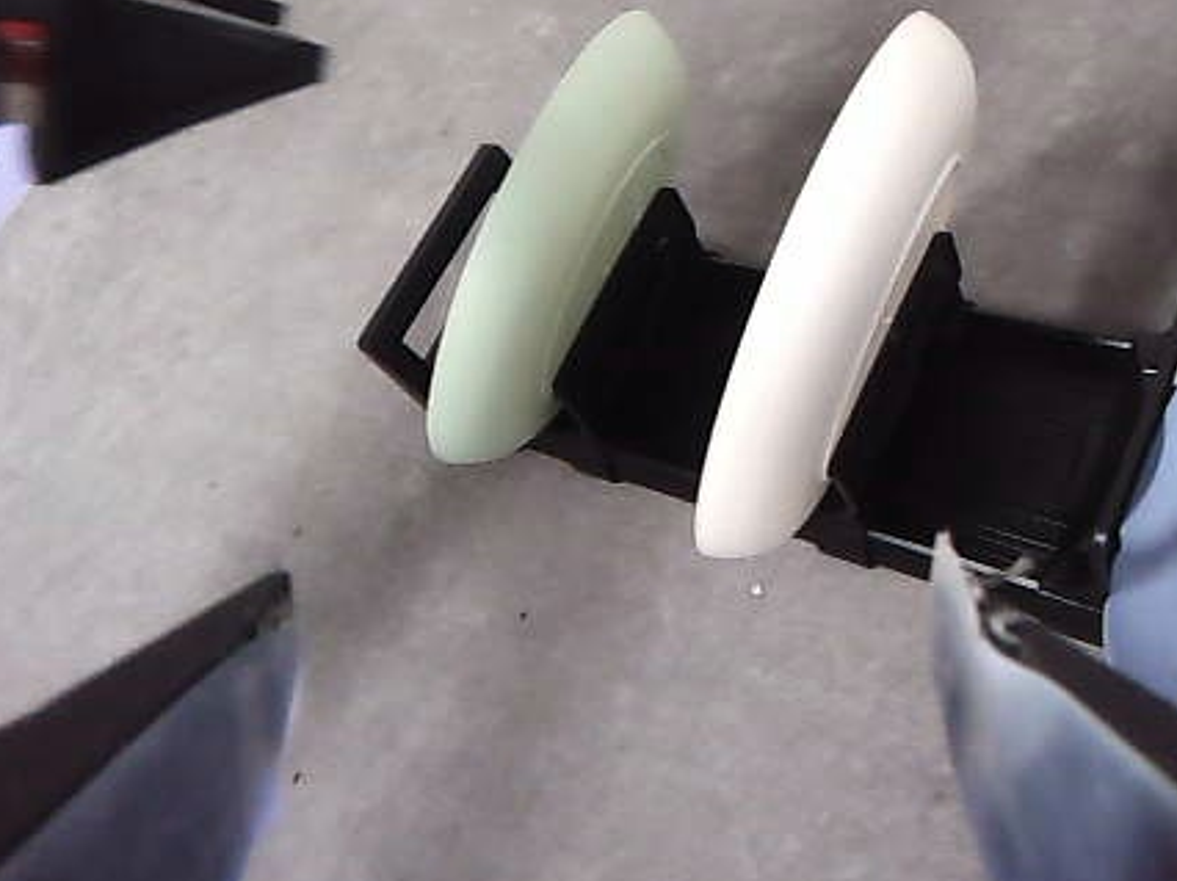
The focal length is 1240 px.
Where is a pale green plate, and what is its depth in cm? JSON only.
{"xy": [598, 150], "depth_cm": 43.7}
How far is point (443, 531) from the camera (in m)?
0.58
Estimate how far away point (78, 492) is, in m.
0.69
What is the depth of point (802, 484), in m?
0.40
